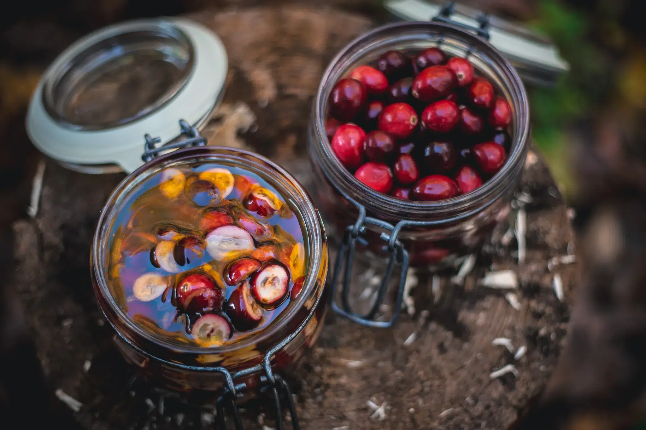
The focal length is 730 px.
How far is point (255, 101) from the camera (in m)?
0.393
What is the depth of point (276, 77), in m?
0.401
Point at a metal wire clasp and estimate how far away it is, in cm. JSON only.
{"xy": [176, 145], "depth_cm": 30.9}
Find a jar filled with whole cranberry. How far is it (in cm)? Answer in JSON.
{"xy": [416, 146], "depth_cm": 32.0}
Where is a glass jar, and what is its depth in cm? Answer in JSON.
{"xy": [416, 218], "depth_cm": 29.5}
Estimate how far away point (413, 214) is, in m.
0.292
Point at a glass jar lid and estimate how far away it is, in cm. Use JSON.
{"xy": [125, 91], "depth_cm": 40.1}
